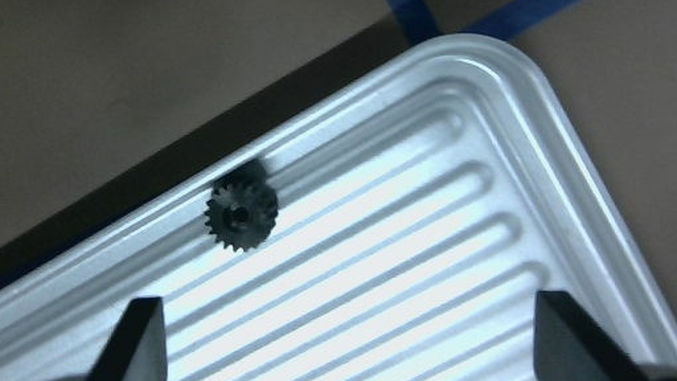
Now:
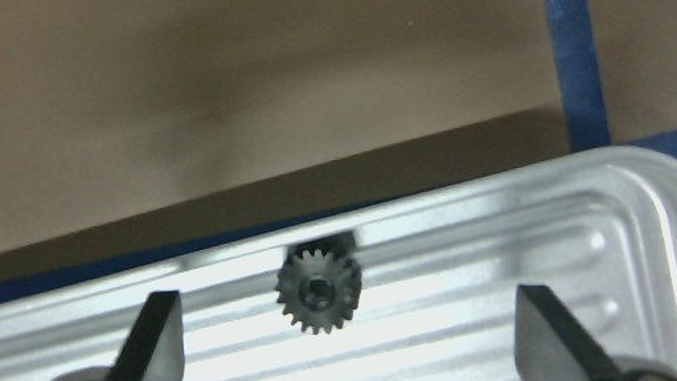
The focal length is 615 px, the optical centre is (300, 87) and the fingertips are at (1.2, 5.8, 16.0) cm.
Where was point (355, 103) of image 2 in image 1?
[231, 57]
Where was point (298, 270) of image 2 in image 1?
[219, 204]
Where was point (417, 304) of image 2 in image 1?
[327, 209]
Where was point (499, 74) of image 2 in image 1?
[337, 4]
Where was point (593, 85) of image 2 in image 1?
out of view
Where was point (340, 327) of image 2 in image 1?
[264, 242]
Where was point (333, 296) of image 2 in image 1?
[251, 217]
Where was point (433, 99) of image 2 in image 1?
[291, 37]
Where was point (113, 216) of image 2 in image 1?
[67, 202]
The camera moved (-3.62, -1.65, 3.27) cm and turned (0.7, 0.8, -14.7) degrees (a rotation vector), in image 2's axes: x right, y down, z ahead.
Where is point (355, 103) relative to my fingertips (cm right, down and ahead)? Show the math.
In image 1: (231, 57)
Lens distortion: small
With the camera's turn undone = (231, 57) rotated by (-0.7, -0.8, 14.7) degrees = (231, 47)
Parallax in x = 231 - 355 = -124 px
Pixels from centre = 231 - 300 = -69 px
Depth = (focal length · move right - pixels from centre · move ahead) / parallax = (615 · (-3.62) - (-69) · 3.27) / (-124) = (-2226.3 - (-225.63)) / (-124) = -2000.67 / (-124) = 16.1 cm
Right of the camera = (x - centre x) · depth / focal length = (355 - 300) · 16.1 / 615 = 1.4 cm
Down from the camera = (y - centre y) · depth / focal length = (103 - 87) · 16.1 / 615 = 0.4 cm
From the fingertips = (right, down, depth) - fingertips = (1.4, 0.4, 16.1) - (1.2, 5.8, 16.0) = (0.2, -5.4, 0.1) cm
If I closed now, would that point be between the fingertips? no
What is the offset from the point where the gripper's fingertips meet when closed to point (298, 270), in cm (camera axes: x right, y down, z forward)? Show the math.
In image 1: (219, 204)
Lens distortion: small
With the camera's turn undone = (219, 204) rotated by (-0.7, -0.8, 14.7) degrees = (182, 186)
Parallax in x = 182 - 298 = -116 px
Pixels from centre = 182 - 300 = -118 px
Depth = (focal length · move right - pixels from centre · move ahead) / parallax = (615 · (-3.62) - (-118) · 3.27) / (-116) = (-2226.3 - (-385.86)) / (-116) = -1840.44 / (-116) = 15.9 cm
Right of the camera = (x - centre x) · depth / focal length = (298 - 300) · 15.9 / 615 = -0.1 cm
Down from the camera = (y - centre y) · depth / focal length = (270 - 87) · 15.9 / 615 = 4.7 cm
From the fingertips = (right, down, depth) - fingertips = (-0.1, 4.7, 15.9) - (1.2, 5.8, 16.0) = (-1.3, -1.1, -0.1) cm
If I closed now, would that point be between the fingertips? maybe
